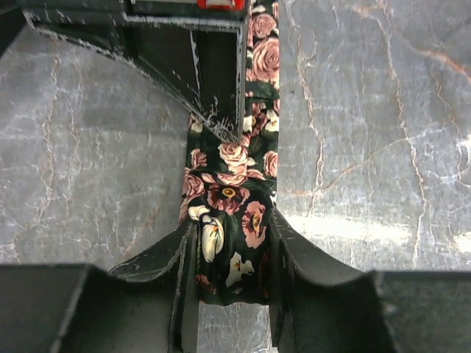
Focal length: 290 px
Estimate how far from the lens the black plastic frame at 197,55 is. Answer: Maybe 145 mm.
